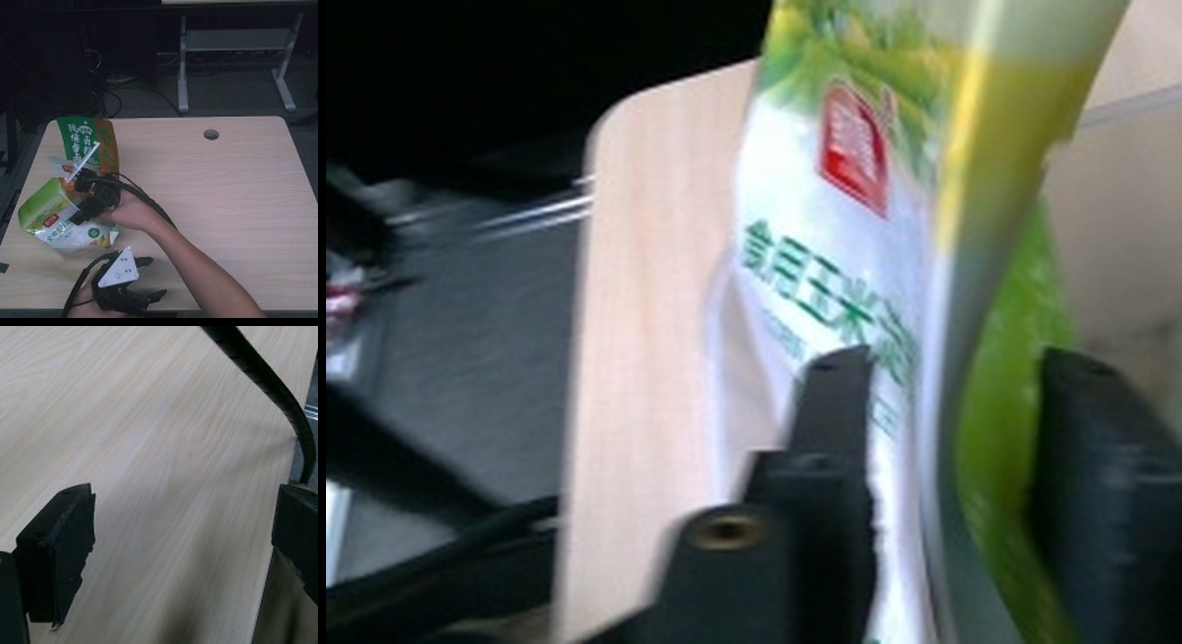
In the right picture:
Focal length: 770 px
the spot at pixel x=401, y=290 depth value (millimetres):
1293
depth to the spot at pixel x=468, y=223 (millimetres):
1304
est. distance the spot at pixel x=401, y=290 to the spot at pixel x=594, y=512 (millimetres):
1141
